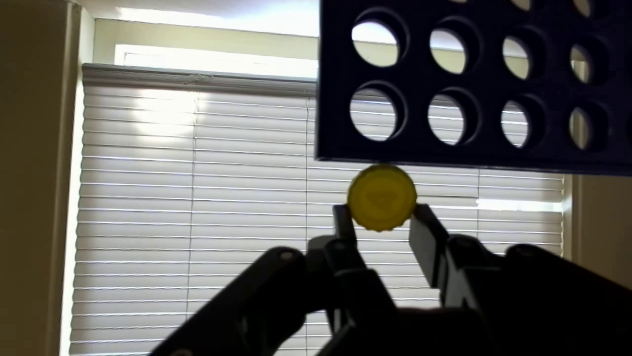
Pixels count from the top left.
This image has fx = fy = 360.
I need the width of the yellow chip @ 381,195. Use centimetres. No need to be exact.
3 centimetres
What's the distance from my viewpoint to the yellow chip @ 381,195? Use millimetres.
158 millimetres
